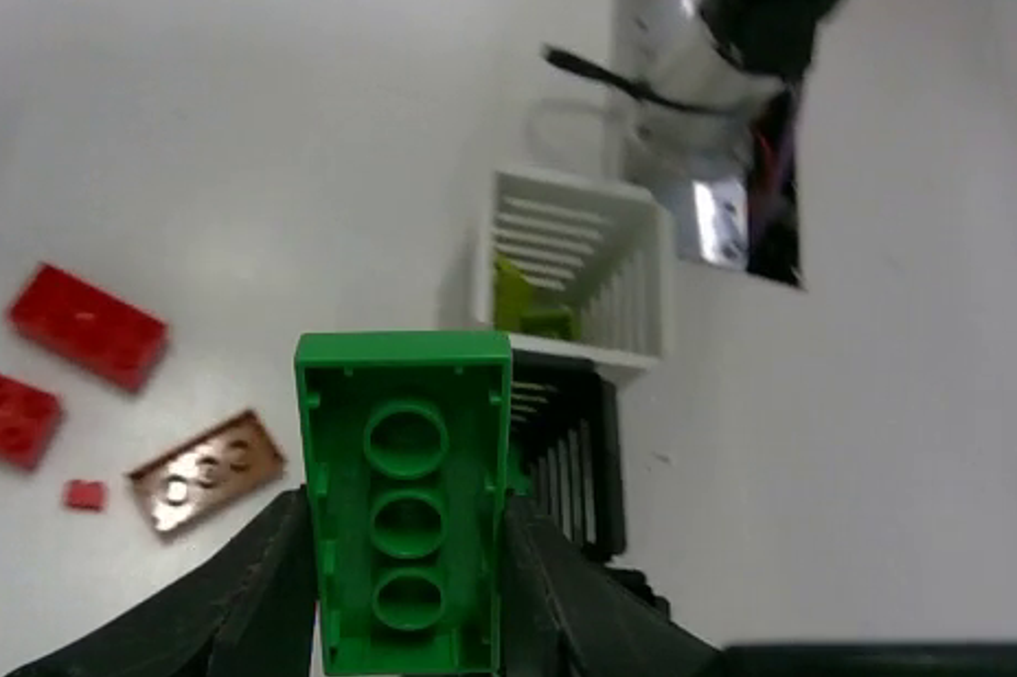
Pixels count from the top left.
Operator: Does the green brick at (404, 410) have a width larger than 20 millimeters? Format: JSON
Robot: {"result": true}
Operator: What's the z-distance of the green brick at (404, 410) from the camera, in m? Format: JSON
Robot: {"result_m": 0.135}
